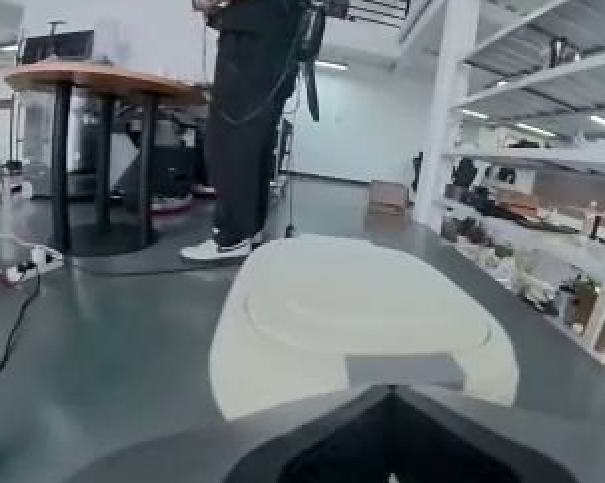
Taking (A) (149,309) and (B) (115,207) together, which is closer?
(A) (149,309)

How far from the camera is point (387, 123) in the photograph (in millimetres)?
5625

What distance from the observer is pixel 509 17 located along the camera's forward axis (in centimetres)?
232.7

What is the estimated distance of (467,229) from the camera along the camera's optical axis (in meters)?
2.424

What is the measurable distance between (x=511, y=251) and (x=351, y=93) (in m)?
4.622

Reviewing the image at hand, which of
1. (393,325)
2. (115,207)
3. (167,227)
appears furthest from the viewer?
(115,207)

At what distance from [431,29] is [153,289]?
159.01 inches

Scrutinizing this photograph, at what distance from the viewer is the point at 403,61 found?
14.667ft

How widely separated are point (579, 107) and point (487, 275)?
132.5cm

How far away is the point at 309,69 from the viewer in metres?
1.279

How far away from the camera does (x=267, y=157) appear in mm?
1406

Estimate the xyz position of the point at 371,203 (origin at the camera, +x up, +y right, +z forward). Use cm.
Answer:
(40.5, 71.8, 311.9)

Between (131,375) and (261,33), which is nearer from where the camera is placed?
(131,375)

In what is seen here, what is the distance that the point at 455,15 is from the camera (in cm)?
211.6

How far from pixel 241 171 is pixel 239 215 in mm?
191

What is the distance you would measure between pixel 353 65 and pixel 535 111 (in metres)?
4.517

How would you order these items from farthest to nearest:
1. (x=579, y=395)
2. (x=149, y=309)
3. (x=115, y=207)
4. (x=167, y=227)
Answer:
1. (x=115, y=207)
2. (x=167, y=227)
3. (x=149, y=309)
4. (x=579, y=395)

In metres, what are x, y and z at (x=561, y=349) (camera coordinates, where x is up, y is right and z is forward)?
(-0.404, 0.888, 0.778)

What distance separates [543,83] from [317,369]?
1847mm

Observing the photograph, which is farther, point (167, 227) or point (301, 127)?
point (301, 127)

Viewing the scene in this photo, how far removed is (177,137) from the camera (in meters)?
2.095

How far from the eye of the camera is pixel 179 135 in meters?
2.107

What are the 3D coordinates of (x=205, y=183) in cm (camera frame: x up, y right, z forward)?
(53.5, -92.1, 287.5)
